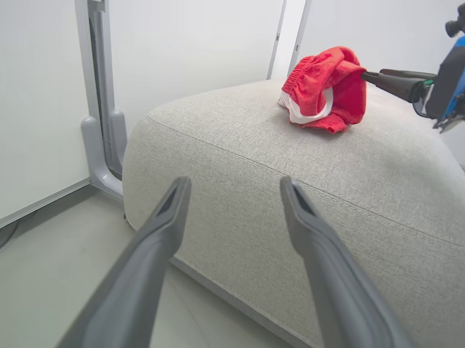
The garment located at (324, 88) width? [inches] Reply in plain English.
From the image, the width of the garment located at (324, 88) is estimated at 4 in.
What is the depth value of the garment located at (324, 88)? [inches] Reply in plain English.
The distance from the camera to the garment located at (324, 88) is 12 in.
